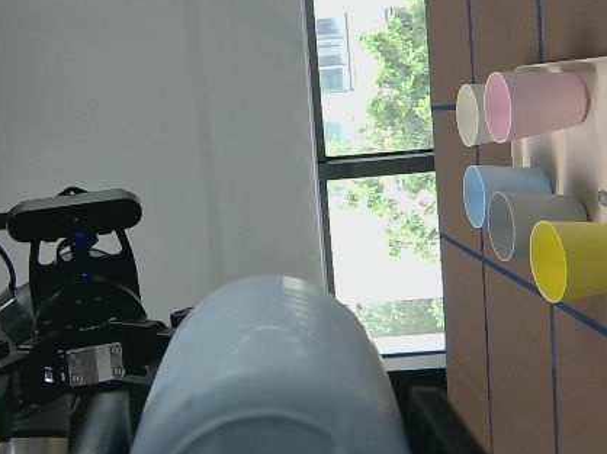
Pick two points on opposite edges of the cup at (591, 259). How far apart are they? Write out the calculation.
Physical span ≈ 6.6 cm
Edge pixels: (591, 222), (591, 295)
Apparent span = 295 − 222 = 73 px
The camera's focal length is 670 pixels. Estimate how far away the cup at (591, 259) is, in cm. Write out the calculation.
Depth = focal length × physical span ÷ apparent span = 670 × 6.6 ÷ 73 = 60.6 cm
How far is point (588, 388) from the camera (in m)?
0.754
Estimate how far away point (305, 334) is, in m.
0.154
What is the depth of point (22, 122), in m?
2.251
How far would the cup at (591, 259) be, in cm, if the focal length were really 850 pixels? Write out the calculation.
Depth = focal length × physical span ÷ apparent span = 850 × 6.6 ÷ 73 = 76.8 cm
